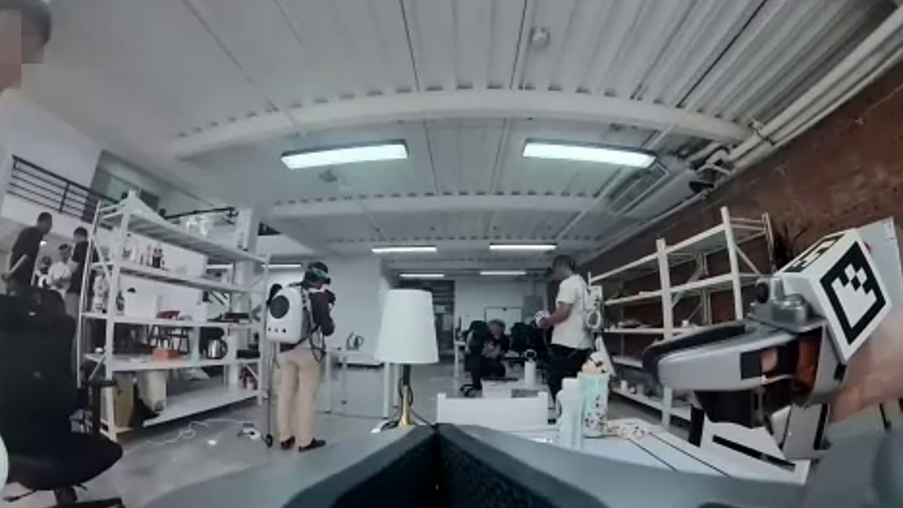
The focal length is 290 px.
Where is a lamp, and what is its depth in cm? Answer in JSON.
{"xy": [410, 327], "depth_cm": 67.0}
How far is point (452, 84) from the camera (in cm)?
202.1
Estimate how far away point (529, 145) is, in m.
2.211
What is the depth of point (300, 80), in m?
1.895
